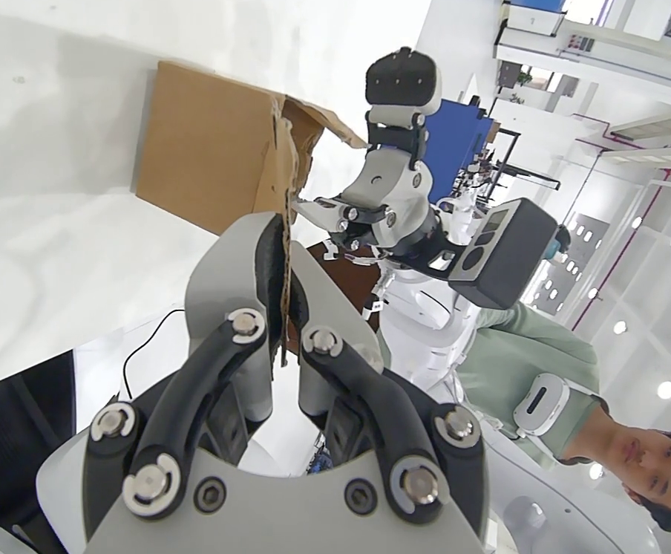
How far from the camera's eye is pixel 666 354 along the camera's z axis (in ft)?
18.43

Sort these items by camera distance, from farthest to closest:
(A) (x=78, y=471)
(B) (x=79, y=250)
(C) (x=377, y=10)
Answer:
(C) (x=377, y=10) > (A) (x=78, y=471) > (B) (x=79, y=250)

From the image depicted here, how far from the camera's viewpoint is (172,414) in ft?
0.22

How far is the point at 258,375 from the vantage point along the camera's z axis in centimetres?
9.1

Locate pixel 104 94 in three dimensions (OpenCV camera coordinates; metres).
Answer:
(-0.120, -0.095, 0.161)

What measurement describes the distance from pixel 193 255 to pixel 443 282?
24.2cm

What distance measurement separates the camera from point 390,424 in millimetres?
73

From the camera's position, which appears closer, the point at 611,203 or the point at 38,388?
the point at 38,388

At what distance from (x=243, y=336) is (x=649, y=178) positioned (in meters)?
8.53

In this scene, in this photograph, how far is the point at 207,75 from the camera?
168 mm

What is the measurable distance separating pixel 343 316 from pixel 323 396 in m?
0.02

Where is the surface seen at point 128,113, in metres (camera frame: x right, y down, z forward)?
(-0.116, -0.092, 0.179)

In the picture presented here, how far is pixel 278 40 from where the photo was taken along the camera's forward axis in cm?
27.1

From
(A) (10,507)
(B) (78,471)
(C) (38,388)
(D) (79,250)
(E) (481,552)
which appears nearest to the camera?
(E) (481,552)

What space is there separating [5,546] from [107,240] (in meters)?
0.34

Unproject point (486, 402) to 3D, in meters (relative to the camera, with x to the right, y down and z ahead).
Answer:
(0.400, 0.334, 1.029)

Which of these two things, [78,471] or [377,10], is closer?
[78,471]

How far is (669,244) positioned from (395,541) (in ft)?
26.12

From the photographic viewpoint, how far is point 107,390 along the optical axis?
0.83m

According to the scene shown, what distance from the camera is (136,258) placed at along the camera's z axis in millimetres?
235

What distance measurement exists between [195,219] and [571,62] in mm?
7054

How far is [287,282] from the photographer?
0.11 m

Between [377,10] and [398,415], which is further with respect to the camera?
[377,10]
